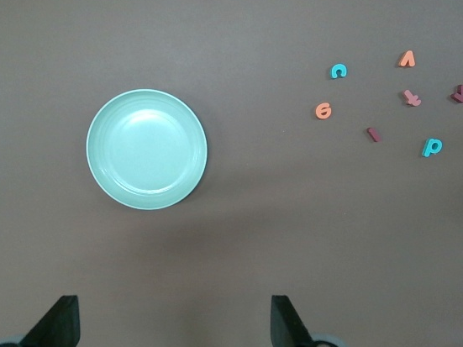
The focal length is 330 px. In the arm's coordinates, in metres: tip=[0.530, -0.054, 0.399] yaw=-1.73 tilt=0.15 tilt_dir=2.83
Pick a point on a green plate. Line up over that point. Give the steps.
Green plate: at (146, 144)
Spot straight below the gripper: (195, 162)
Error right in the picture ≈ -0.081 m
Error up in the picture ≈ 0.032 m
Picture right, in the arm's axes = (cos(yaw), sin(yaw)) = (cos(-1.73), sin(-1.73)) = (-0.159, -0.987)
Picture up, in the arm's axes = (-sin(yaw), cos(yaw)) = (0.987, -0.159)
Move = error right · picture right + error up · picture up = -0.081 · (-0.159, -0.987) + 0.032 · (0.987, -0.159) = (0.044, 0.075) m
New position = tip + move = (0.530, -0.054) + (0.044, 0.075) = (0.574, 0.021) m
Length of the move = √(0.044² + 0.075²) = 0.087 m
Lined up already (within 0.02 m)? 0.087 ≥ 0.02, so no
